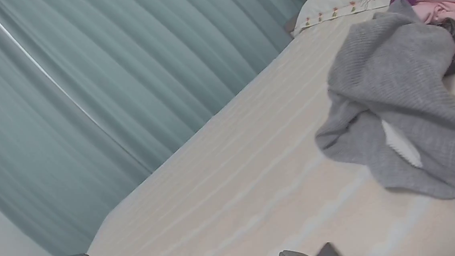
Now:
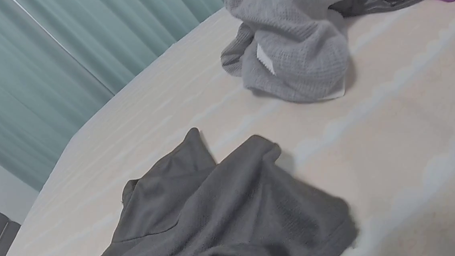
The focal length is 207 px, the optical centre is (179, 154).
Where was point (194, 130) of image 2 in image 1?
[328, 246]
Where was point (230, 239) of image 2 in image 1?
out of view
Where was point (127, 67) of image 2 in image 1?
[162, 141]
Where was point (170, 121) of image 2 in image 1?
[265, 223]
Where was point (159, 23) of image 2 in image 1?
[192, 95]
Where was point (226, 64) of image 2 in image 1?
[324, 147]
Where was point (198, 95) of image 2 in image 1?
[295, 188]
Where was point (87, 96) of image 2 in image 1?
[121, 171]
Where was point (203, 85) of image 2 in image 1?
[295, 173]
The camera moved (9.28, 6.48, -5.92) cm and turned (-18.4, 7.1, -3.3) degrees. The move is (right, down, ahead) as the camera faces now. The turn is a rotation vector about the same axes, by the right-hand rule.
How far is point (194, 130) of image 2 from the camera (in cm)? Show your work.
Same point in image 1: (328, 246)
Lens distortion: too large to triangulate
Estimated depth ~ 24.8 cm
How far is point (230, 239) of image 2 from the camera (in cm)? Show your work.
Same point in image 1: out of view, so can't triangulate
Estimated depth ~ 12.0 cm
